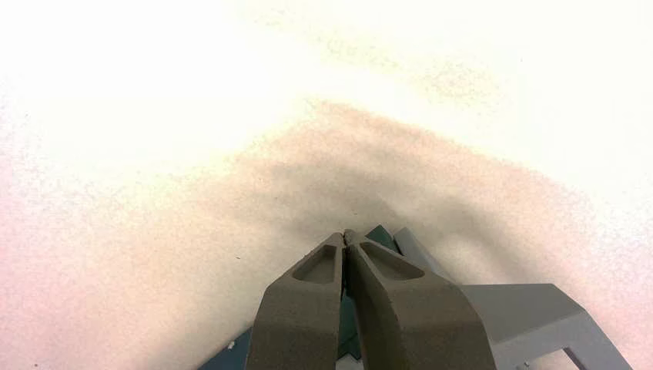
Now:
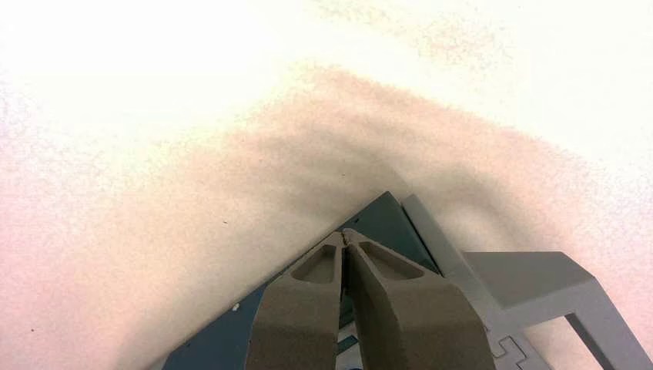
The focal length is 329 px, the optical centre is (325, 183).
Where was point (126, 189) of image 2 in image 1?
[141, 221]
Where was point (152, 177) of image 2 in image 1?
[166, 210]
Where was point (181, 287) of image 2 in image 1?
[189, 320]
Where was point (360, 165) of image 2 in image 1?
[364, 196]
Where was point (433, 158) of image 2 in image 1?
[434, 189]
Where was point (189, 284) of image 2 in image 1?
[197, 317]
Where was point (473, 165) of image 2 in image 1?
[472, 195]
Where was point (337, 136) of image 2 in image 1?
[342, 169]
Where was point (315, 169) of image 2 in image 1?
[321, 201]
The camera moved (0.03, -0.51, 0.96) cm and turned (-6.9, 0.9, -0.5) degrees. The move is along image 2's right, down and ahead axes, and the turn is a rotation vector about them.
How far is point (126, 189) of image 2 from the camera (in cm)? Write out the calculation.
In image 1: (141, 221)
Lens distortion: small
Without the rotation = (141, 221) rotated by (6.9, -0.9, 0.5) degrees = (135, 180)
Parallax in x = 135 − 126 = 9 px, too small to triangulate
Estimated depth ≈ 20.0 cm
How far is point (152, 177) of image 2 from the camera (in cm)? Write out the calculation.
In image 1: (166, 210)
Lens distortion: small
Without the rotation = (166, 210) rotated by (6.9, -0.9, 0.5) degrees = (160, 169)
Parallax in x = 160 − 152 = 8 px, too small to triangulate
Estimated depth ≈ 19.7 cm
